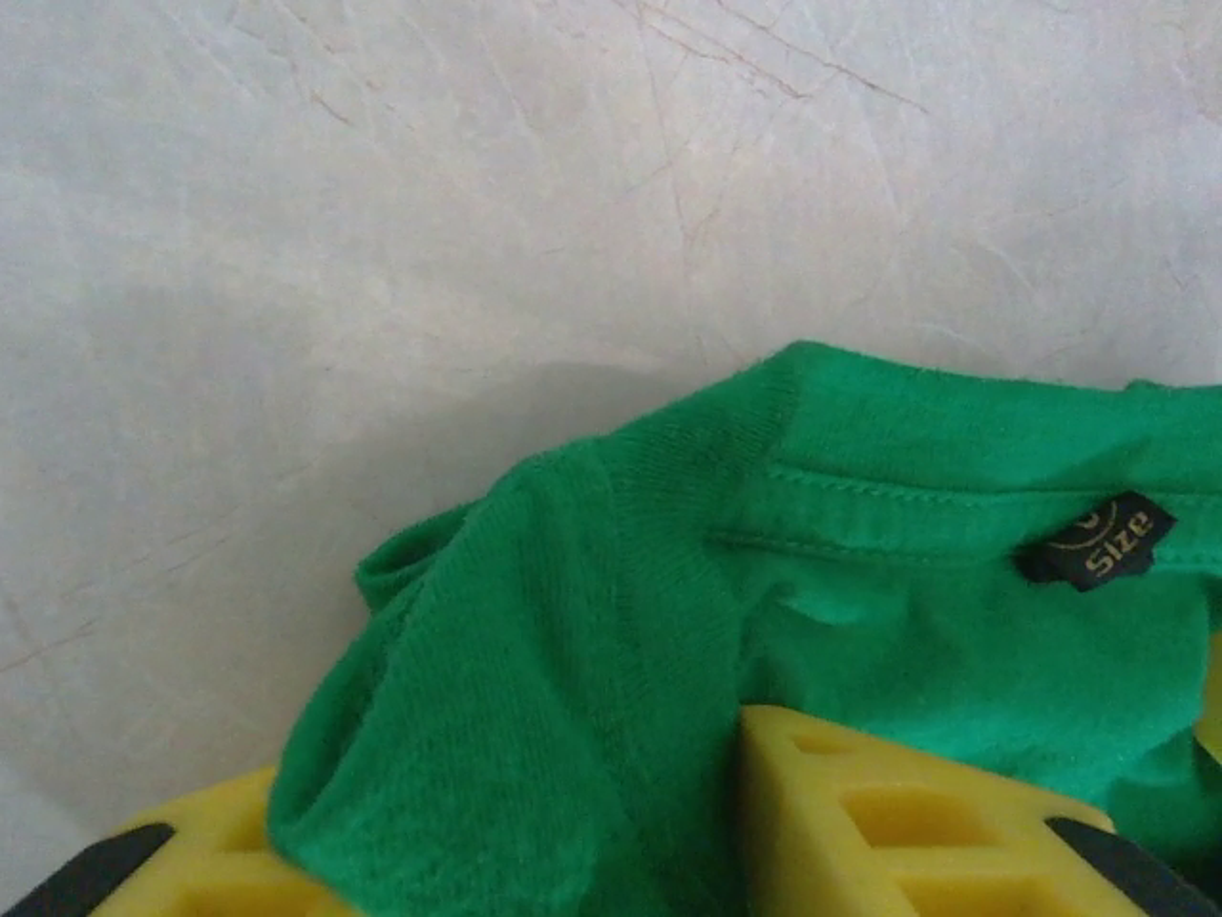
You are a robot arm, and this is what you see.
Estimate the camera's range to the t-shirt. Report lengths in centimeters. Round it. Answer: 10 centimeters
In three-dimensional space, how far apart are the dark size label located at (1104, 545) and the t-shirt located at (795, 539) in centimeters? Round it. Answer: 6 centimeters
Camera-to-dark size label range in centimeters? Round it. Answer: 12 centimeters
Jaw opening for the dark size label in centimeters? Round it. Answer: 1 centimeter
